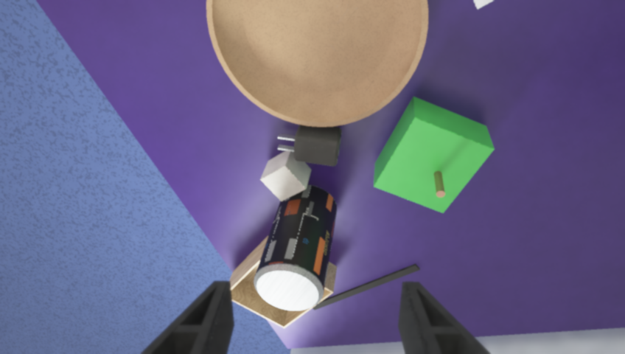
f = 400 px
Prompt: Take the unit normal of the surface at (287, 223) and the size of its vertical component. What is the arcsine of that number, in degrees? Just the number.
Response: 0

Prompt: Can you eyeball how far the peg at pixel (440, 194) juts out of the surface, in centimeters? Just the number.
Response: 3

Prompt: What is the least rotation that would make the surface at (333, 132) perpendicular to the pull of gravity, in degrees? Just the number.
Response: 90

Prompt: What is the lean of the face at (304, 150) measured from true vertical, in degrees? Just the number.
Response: 90

